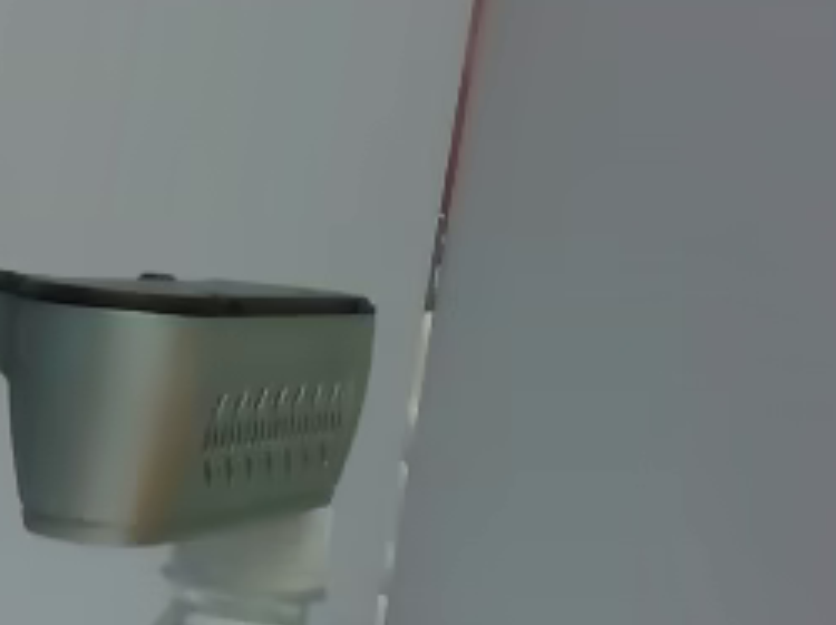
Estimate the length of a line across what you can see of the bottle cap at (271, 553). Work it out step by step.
Actual size ≈ 3.0 cm
Opposite edges: (175, 553), (326, 553)
Apparent size = 326 − 175 = 151 px
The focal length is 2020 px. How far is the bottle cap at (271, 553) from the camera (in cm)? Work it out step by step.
Depth = focal length × actual size / apparent size = 2020 × 3.0 / 151 = 40.1 cm
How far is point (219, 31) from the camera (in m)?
0.867
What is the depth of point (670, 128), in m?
0.768
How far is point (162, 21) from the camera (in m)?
0.857
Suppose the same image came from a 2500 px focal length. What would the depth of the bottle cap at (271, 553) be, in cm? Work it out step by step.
Depth = focal length × actual size / apparent size = 2500 × 3.0 / 151 = 49.7 cm
